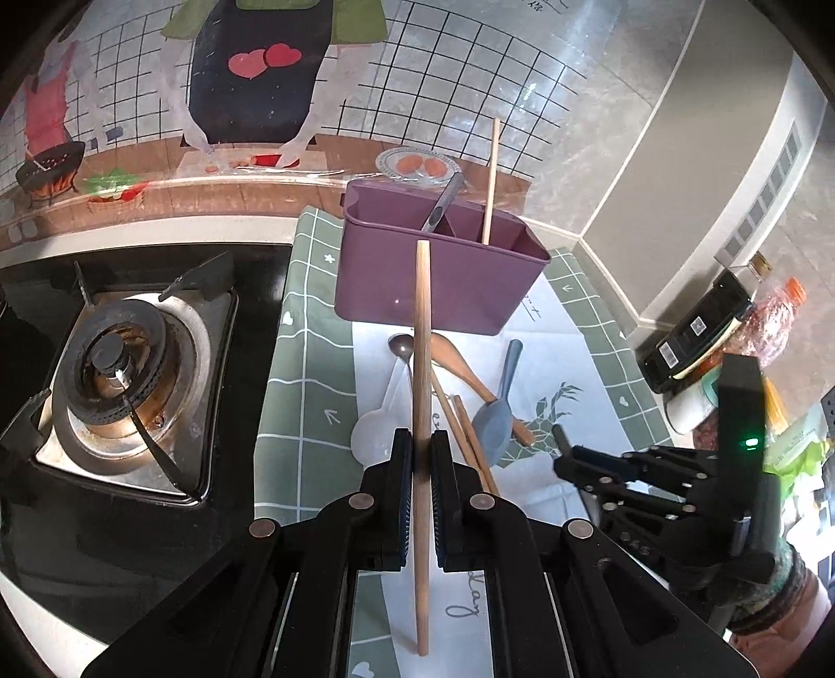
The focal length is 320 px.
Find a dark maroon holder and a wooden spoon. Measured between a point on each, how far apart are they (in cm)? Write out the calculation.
Dark maroon holder: pixel (479, 283), depth ≈ 28.0 cm
Wooden spoon: pixel (444, 354), depth ≈ 30.0 cm
Gap in the image plane ≈ 7.0 cm
Depth gap = 30.0 - 28.0 = 2.0 cm
Straight-line distance = sqrt(gap in the image plane^2 + depth gap^2) = sqrt(7.0^2 + 2.0^2) = 7.3 cm
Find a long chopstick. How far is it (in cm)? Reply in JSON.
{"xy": [491, 194], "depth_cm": 29.1}
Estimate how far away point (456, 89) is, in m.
0.285
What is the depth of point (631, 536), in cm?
11.7
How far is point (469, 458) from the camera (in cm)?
23.7
